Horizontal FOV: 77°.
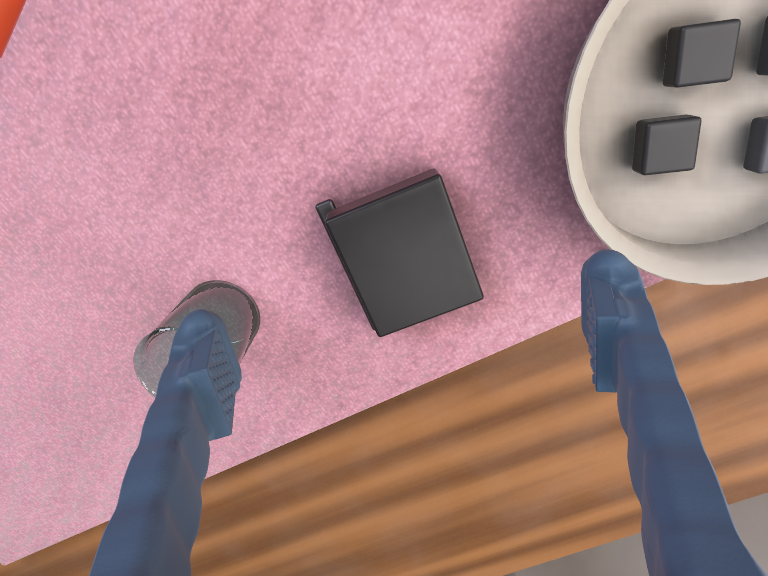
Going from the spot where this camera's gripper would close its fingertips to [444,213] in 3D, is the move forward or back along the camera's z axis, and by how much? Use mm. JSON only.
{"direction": "forward", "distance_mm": 56}

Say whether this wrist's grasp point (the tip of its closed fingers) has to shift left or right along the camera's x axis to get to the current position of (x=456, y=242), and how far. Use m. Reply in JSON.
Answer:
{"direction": "right", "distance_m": 0.030}

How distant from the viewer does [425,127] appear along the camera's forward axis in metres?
0.235

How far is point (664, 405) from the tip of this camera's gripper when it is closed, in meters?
0.094

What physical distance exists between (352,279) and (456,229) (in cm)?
5.7

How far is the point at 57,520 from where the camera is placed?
36.3cm

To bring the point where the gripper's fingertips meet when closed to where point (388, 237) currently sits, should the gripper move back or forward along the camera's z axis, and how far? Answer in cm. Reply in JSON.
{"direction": "forward", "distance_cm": 5.9}

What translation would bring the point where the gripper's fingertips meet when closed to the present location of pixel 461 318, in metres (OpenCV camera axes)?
(0.038, 0.006, 0.102)

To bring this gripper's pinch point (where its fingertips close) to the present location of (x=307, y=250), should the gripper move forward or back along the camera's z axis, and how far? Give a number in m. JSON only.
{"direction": "forward", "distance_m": 0.088}

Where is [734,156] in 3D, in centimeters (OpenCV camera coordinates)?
(16.9, -6.3, 23.4)

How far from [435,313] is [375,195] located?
68 mm

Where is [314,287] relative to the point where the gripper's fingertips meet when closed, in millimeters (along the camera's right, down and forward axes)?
(-45, -11, 97)

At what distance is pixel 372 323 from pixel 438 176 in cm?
8.3

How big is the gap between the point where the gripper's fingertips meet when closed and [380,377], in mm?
129

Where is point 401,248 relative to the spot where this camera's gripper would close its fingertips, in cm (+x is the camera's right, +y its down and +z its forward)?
(0.3, -3.1, 6.2)

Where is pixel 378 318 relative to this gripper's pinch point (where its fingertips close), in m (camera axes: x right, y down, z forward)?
(-0.009, 0.005, 0.077)

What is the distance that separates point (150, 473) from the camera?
0.351 feet

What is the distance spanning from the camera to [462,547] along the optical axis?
373 millimetres

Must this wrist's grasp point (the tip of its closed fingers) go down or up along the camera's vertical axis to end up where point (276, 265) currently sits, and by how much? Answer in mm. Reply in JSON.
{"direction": "up", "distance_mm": 24}

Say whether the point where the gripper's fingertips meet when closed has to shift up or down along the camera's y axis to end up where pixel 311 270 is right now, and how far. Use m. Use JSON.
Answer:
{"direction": "up", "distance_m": 0.021}
